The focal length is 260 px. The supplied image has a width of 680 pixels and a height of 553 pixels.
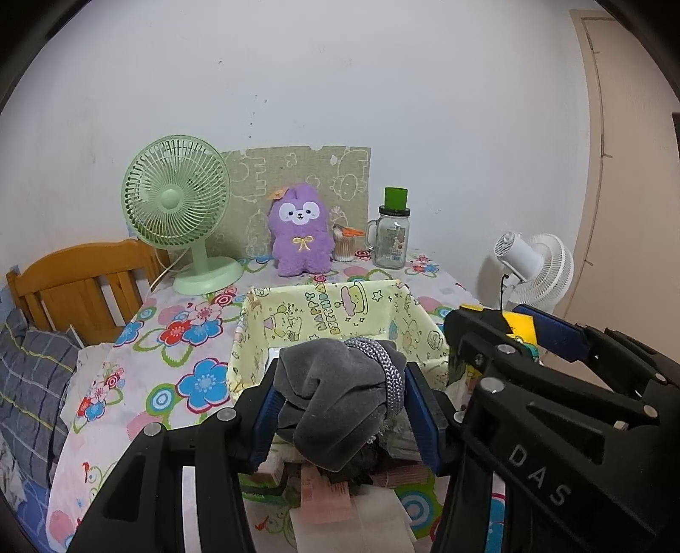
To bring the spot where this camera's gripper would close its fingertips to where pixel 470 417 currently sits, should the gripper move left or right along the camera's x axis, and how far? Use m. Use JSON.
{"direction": "right", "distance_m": 0.035}

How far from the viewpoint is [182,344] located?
35.4cm

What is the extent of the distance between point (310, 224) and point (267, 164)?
201 mm

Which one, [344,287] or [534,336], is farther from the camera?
[344,287]

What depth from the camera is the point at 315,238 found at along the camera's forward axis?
1.813ft

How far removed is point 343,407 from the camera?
88 millimetres

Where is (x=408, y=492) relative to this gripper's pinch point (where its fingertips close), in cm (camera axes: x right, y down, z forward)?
(6.1, 14.3, 5.5)

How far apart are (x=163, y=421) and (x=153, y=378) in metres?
0.085

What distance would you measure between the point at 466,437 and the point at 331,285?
0.268 metres

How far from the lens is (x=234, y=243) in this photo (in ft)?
2.096

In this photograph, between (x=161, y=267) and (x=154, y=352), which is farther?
(x=161, y=267)

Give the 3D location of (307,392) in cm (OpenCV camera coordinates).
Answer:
(-1.2, 3.4, 8.8)

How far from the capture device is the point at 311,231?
55.1cm

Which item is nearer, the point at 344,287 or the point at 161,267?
the point at 344,287

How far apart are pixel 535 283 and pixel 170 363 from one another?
3.013ft

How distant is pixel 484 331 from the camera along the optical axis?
100 mm

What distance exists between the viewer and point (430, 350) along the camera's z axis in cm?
24.7

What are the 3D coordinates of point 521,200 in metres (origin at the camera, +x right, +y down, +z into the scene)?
(0.646, -0.352, 0.737)

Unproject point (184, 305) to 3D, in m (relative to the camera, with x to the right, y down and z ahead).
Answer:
(-0.314, 0.015, 0.452)

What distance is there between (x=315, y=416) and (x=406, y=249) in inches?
21.75

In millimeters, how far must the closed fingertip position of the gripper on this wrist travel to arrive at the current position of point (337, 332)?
213

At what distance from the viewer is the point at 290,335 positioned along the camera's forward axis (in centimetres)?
33.3

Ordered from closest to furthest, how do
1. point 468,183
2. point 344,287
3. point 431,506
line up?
point 431,506 < point 344,287 < point 468,183

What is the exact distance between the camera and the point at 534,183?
2.340ft

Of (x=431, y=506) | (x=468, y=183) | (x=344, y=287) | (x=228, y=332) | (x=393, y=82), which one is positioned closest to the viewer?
(x=431, y=506)

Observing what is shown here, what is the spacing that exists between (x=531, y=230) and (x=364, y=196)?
27.90 inches

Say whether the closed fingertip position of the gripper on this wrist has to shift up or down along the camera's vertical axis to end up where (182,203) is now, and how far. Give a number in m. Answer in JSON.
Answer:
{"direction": "up", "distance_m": 0.193}
